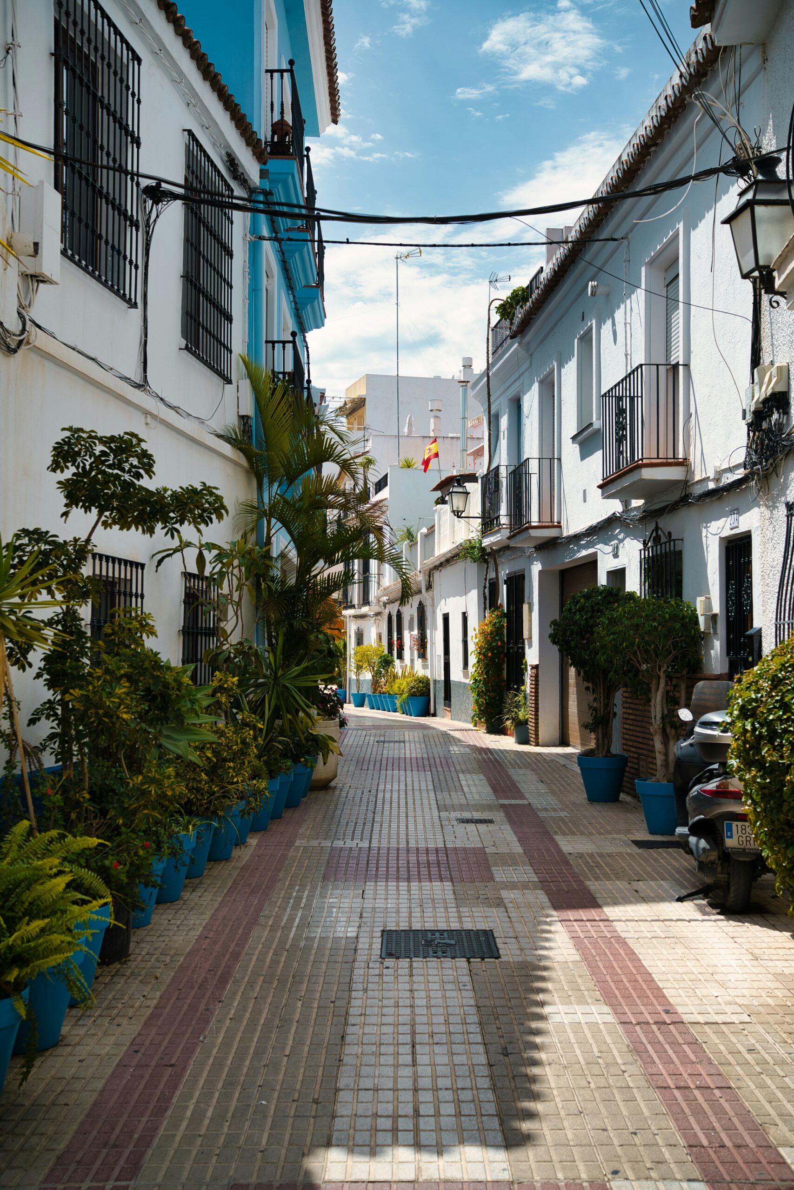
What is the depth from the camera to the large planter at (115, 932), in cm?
553.1
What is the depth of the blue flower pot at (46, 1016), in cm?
433.6
